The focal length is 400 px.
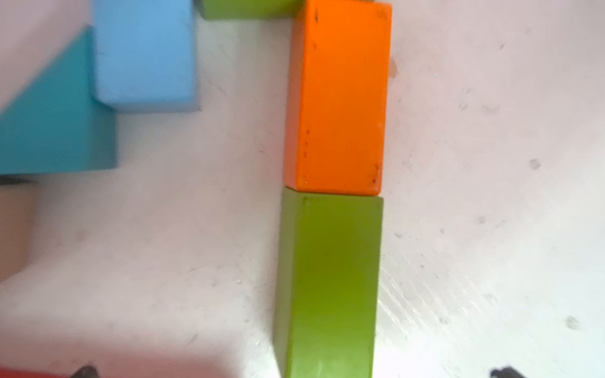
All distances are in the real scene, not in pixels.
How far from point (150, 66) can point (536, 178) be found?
0.16m

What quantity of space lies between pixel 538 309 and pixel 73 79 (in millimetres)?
198

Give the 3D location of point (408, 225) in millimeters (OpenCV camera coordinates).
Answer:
(43, 14, 163)

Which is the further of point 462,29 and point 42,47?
point 462,29

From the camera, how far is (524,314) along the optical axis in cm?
17.8

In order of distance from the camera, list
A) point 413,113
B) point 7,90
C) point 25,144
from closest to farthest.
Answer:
point 25,144 → point 7,90 → point 413,113

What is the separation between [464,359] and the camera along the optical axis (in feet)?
0.57

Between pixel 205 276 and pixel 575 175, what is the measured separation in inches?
6.41

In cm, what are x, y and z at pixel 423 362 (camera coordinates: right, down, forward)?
(5.0, 6.7, 17.0)

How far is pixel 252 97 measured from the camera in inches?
5.77

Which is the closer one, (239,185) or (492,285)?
(239,185)

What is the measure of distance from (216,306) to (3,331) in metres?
0.07

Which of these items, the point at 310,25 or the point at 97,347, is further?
the point at 97,347

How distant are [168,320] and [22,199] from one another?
0.206 feet

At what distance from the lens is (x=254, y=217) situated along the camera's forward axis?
0.493ft

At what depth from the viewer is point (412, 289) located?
16.6 cm

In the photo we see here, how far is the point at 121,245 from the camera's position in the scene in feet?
0.46

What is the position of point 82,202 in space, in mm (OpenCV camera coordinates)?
(-78, 4, 137)

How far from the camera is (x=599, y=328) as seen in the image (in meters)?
0.19

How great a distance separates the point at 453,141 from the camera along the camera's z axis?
0.17 meters

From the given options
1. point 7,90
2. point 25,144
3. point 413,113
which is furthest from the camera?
point 413,113

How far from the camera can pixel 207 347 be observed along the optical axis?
0.494 ft

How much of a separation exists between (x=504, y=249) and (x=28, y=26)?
0.20 m
